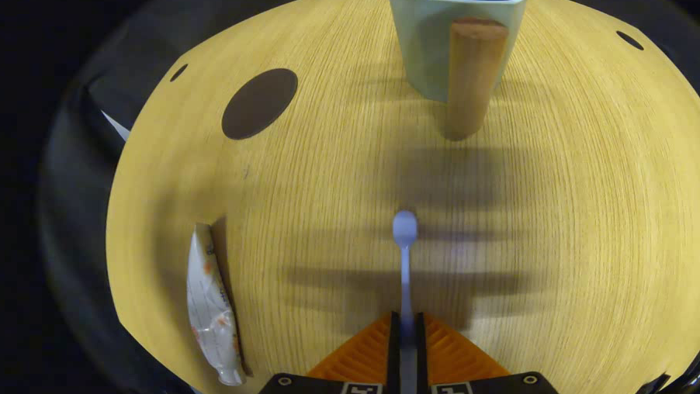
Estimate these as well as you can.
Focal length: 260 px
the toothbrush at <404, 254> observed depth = 13.9 cm
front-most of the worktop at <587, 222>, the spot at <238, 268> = The worktop at <587, 222>
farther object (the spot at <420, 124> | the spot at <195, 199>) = The spot at <195, 199>
